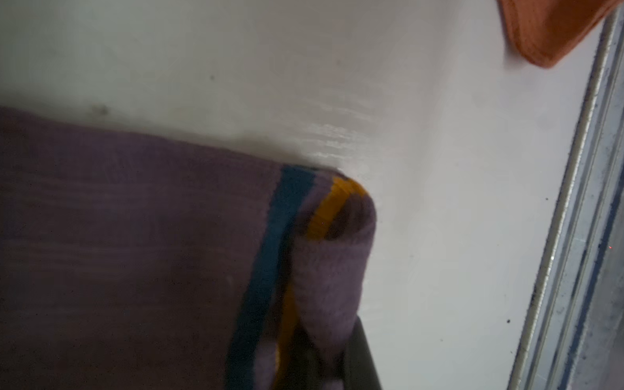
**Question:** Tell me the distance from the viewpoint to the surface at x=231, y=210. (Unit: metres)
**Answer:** 0.079

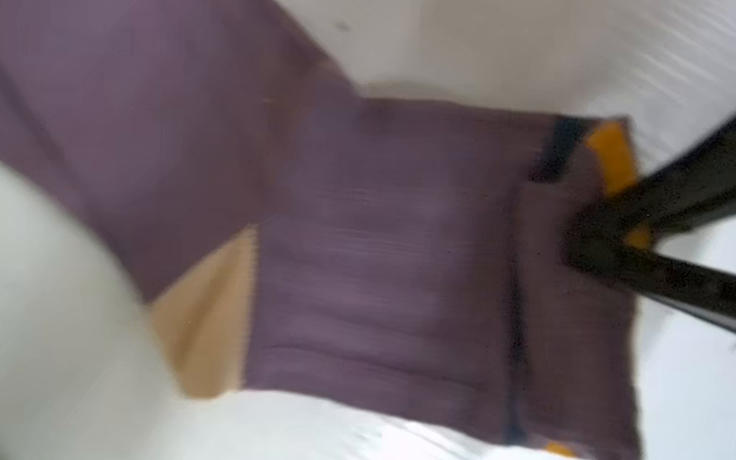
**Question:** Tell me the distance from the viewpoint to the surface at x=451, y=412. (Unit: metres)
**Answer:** 0.199

